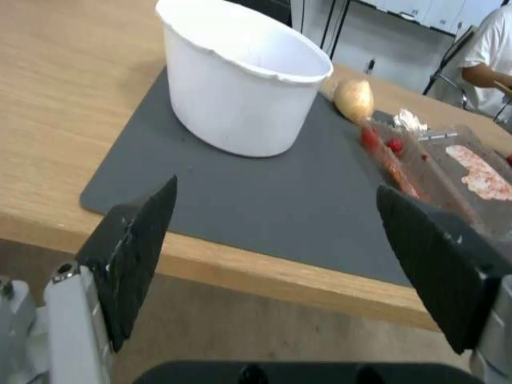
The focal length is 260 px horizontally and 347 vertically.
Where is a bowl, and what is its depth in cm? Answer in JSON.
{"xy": [240, 91], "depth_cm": 26.5}
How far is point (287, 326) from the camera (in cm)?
108.1
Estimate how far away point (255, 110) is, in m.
0.28
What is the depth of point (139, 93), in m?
0.35
